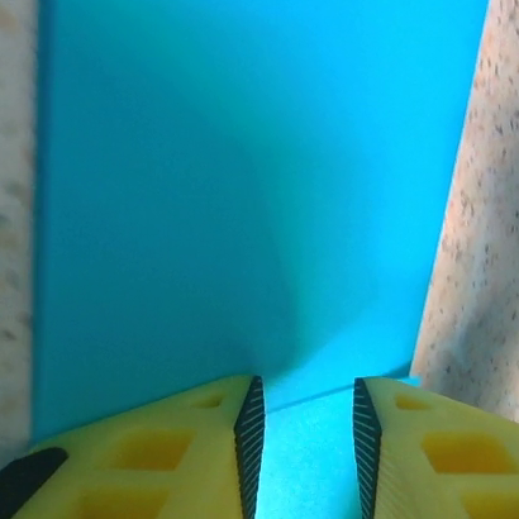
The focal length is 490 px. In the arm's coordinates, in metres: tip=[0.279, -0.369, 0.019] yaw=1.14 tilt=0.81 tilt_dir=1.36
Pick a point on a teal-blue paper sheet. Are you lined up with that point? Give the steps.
Teal-blue paper sheet: at (257, 76)
Spot straight below the gripper: (275, 378)
Error right in the picture ≈ -0.003 m
Error up in the picture ≈ 0.058 m
Picture right, in the arm's axes = (cos(yaw), sin(yaw)) = (cos(1.14), sin(1.14)) = (0.418, 0.909)
Picture up, in the arm's axes = (-sin(yaw), cos(yaw)) = (-0.909, 0.418)
Move = error right × picture right + error up × picture up = -0.003 × (0.418, 0.909) + 0.058 × (-0.909, 0.418) = (-0.054, 0.022) m
Target = tip + move = (0.279, -0.369) + (-0.054, 0.022) = (0.225, -0.347) m
Length of the move = √((-0.054)² + 0.022²) = 0.058 m
Lined up (within 0.02 m)? 0.058 ≥ 0.02, so no
